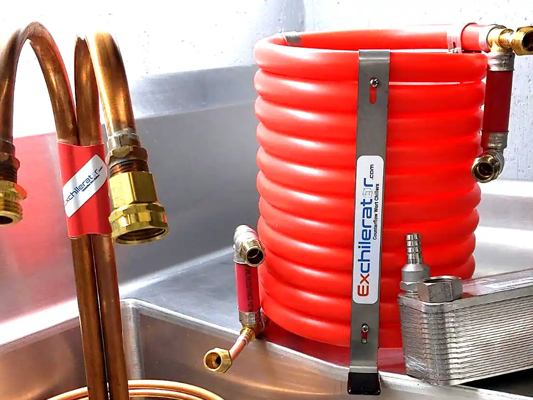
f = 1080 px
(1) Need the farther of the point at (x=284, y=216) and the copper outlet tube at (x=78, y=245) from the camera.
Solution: the point at (x=284, y=216)
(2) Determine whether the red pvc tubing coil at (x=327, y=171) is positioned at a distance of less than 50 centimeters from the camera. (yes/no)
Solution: no
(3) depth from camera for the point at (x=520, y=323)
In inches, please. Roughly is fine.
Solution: ~31 inches
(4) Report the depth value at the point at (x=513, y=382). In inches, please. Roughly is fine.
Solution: ~32 inches
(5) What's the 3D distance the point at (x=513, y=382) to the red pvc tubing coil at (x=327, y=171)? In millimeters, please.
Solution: ~210 millimeters
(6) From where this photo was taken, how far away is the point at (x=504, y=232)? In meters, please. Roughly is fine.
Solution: ~1.12 meters
